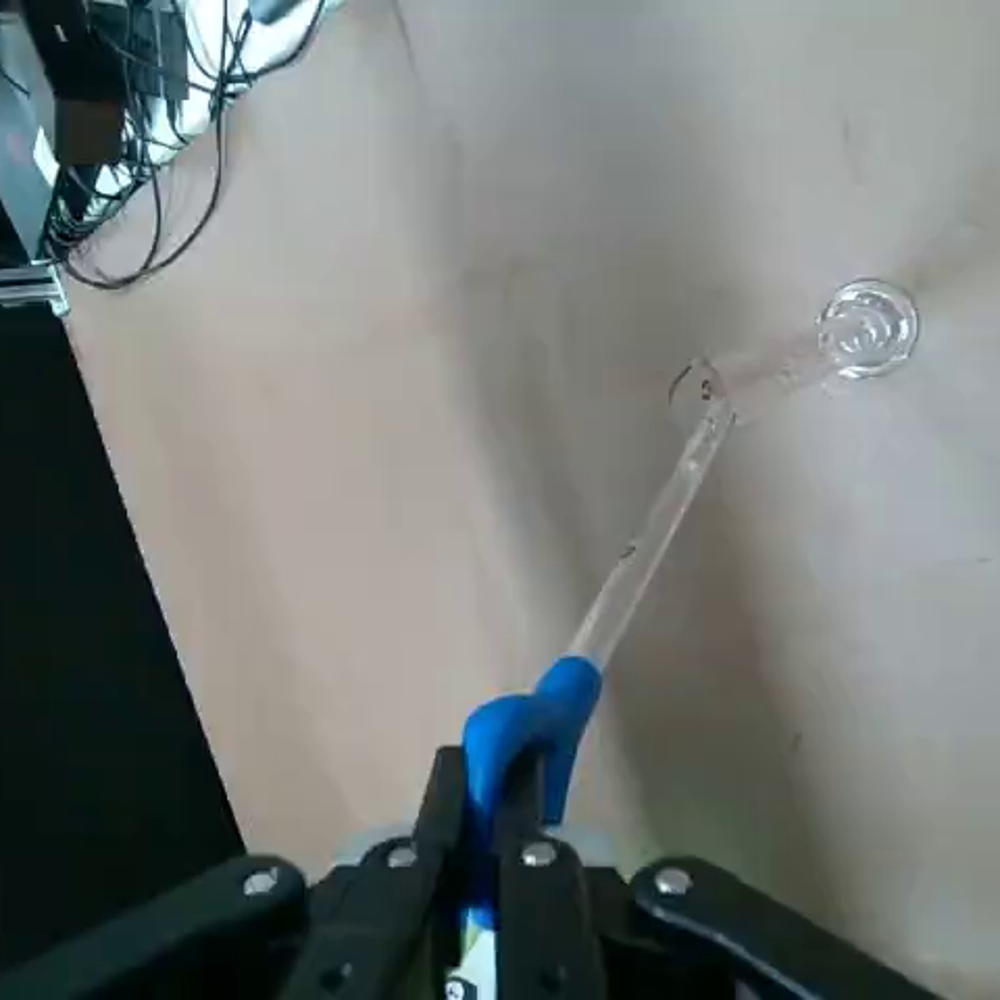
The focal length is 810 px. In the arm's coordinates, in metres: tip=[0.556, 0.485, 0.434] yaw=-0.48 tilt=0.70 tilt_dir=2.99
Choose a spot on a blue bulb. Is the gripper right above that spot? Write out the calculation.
Blue bulb: at (521, 730)
Spot straight below the gripper: (985, 409)
Offset right in the image ~ 0.005 m (as if seen from straight overhead; perspective puts the point's pixel left of the landing spot)
Offset up in the image ~ 0.014 m (as if seen from straight overhead; perspective puts the point's pixel below the landing spot)
Image right, in the arm's axes = (cos(yaw), sin(yaw)) = (cos(-0.48), sin(-0.48)) = (0.887, -0.462)
Image up, in the arm's axes = (-sin(yaw), cos(yaw)) = (0.462, 0.887)
Move = offset right * image right + offset up * image up = 0.005 * (0.887, -0.462) + 0.014 * (0.462, 0.887) = (0.011, 0.010) m
Target = tip + move = (0.556, 0.485) + (0.011, 0.010) = (0.567, 0.495) m
Distance to move = sqrt(0.011**2 + 0.010**2) = 0.015 m
Lined up (within 0.02 m)? 0.015 < 0.02, so yes
